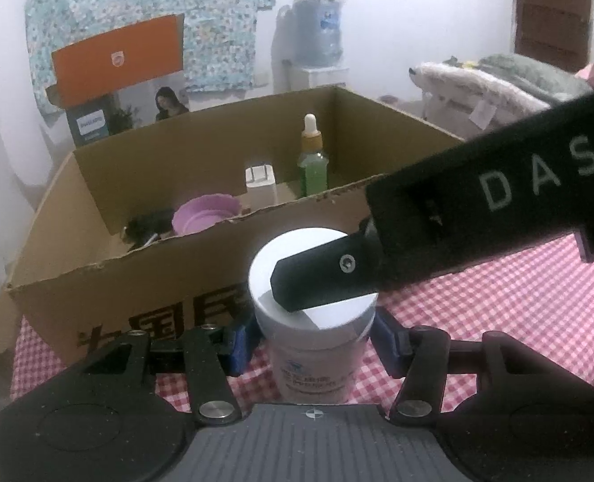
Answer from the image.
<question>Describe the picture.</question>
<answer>A black gripper is at a white-lidded container on a red-and-white checked cloth, in front of an open cardboard box holding a dropper bottle, a white charger and a pink round item.</answer>
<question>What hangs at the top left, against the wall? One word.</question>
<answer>Curtain</answer>
<question>What's the camera depth reading for the white-lidded jar at (315, 333)? Reply in plain English.</question>
<answer>Relative to the camera, the white-lidded jar at (315, 333) sits at a depth of 101 mm.</answer>
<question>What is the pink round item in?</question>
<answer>The open cardboard box</answer>
